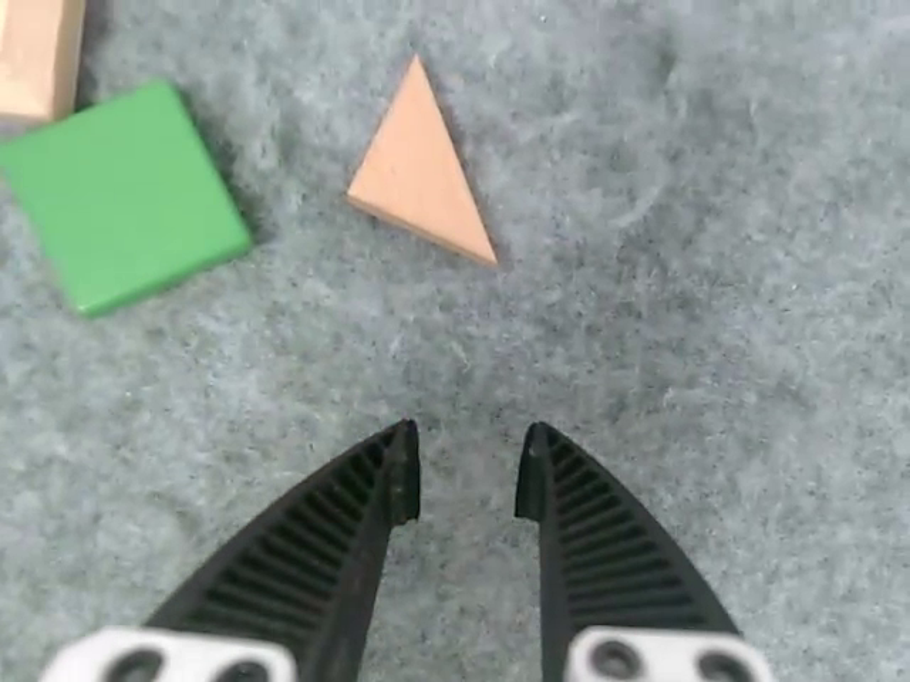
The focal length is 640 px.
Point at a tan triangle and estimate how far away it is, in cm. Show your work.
Pixel: (420, 171)
Edges: (348, 201), (459, 158)
Size in pixels = √((459 - 348)² + (201 - 158)²) = 119 px
Real size ≈ 2.5 cm
Depth = focal length · real size / size in pixels = 640 · 2.5 / 119 = 13.4 cm
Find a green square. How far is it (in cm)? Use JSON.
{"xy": [121, 193], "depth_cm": 12.3}
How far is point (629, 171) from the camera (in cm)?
15.4
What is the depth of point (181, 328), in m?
0.135
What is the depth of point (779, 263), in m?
0.162
